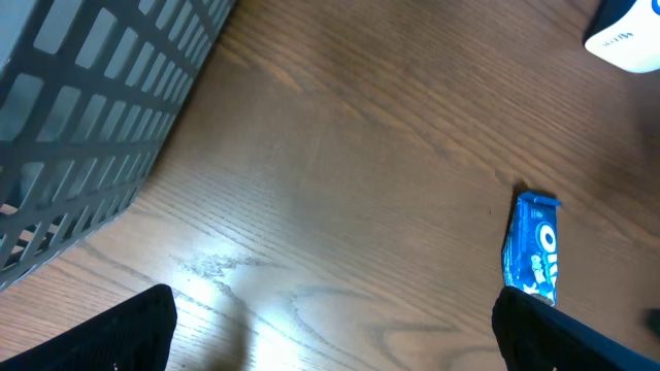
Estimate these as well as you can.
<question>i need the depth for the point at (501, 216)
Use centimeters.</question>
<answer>40.0 cm</answer>
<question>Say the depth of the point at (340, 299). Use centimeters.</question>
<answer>38.6 cm</answer>
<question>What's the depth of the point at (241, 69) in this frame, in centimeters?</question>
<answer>34.9 cm</answer>
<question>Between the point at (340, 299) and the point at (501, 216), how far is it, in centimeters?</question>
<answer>21.6 cm</answer>
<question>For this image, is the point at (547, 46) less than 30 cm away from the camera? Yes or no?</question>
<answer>No</answer>
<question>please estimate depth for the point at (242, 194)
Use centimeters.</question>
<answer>36.2 cm</answer>
